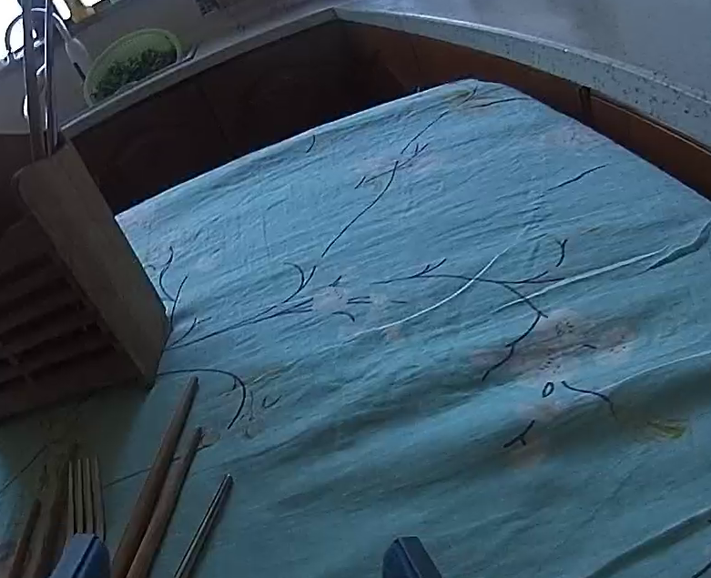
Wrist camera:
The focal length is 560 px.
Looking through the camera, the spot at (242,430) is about 0.231 m away.
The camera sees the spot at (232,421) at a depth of 0.238 m.
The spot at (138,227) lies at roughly 0.478 m from the camera.
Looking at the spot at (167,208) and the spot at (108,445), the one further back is the spot at (167,208).
